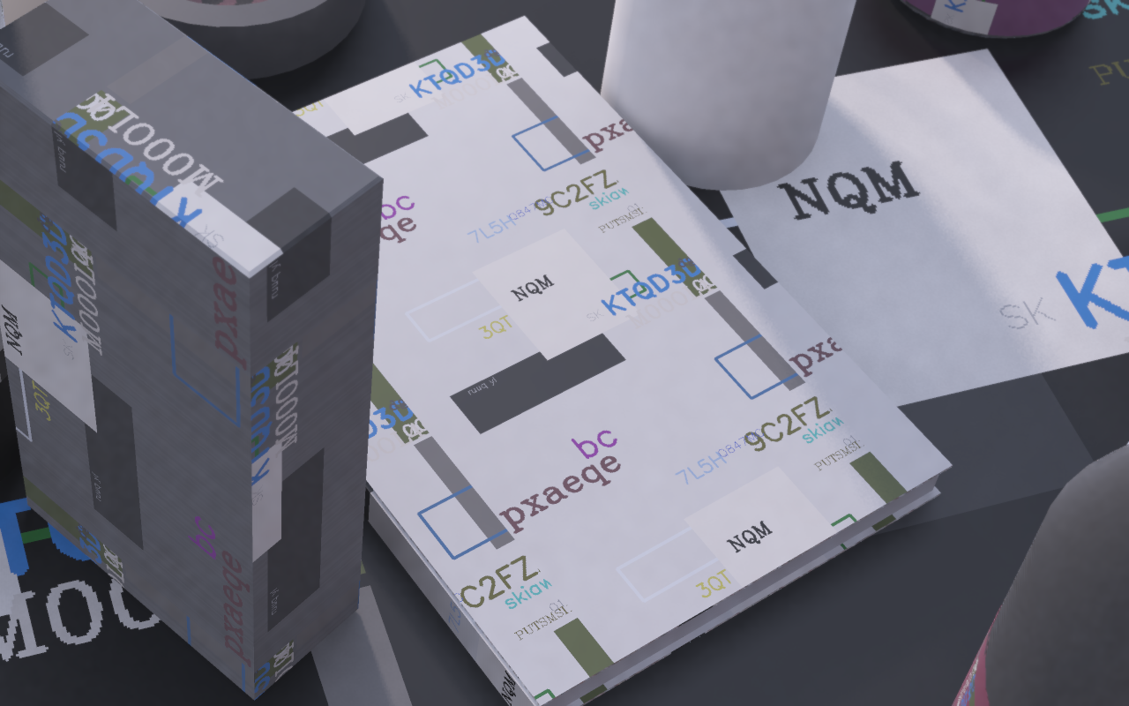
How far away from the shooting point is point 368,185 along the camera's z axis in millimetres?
461

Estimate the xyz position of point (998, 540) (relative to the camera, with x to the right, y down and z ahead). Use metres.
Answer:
(0.126, 0.055, 0.636)

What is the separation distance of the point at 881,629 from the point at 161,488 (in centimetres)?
20.7

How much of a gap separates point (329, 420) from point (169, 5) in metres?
0.241

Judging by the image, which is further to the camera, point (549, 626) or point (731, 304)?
point (731, 304)

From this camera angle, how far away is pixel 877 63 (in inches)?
29.81

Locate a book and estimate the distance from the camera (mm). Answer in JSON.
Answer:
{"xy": [590, 381], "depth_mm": 637}

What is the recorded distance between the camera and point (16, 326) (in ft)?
1.770

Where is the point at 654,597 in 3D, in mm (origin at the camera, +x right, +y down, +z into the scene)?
(24, 67, 593)

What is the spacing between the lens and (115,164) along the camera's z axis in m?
0.457

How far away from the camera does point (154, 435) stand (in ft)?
1.708

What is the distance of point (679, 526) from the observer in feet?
1.997

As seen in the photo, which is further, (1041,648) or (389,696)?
(389,696)

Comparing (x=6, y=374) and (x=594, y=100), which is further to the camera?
(x=594, y=100)

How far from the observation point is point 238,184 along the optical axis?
457 mm

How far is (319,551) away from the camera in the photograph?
55.3 cm

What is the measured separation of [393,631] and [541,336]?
103mm

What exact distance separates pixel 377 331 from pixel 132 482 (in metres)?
0.115
